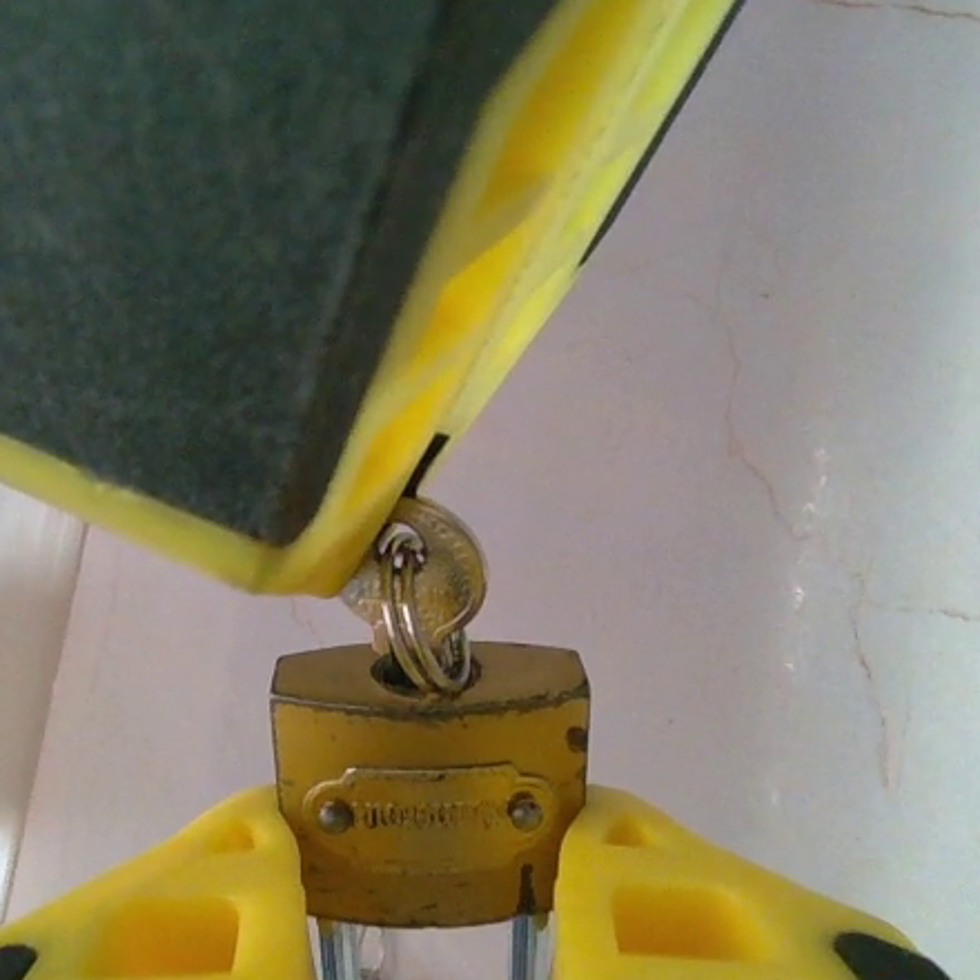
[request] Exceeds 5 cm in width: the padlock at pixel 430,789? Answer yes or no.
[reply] No
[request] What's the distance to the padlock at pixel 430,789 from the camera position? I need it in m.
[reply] 0.080 m
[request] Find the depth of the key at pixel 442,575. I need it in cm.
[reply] 8.3 cm
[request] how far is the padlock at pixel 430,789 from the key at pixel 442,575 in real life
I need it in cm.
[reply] 2.0 cm
